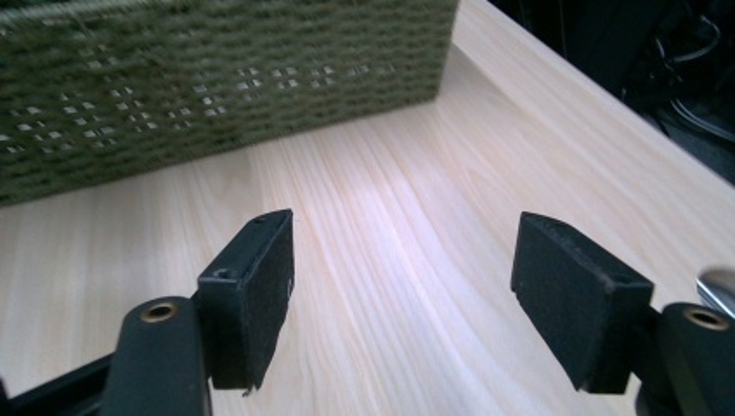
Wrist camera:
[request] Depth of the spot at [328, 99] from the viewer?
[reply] That's 11.9 in.
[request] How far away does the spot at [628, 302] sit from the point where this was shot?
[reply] Roughly 2.6 in from the viewpoint.
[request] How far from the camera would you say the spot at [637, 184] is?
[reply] Roughly 11.0 in from the viewpoint.
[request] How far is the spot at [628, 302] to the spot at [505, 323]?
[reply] Straight line: 6.4 in.
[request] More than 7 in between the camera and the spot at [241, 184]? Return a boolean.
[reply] True
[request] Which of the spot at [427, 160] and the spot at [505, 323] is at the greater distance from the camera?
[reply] The spot at [427, 160] is further away.
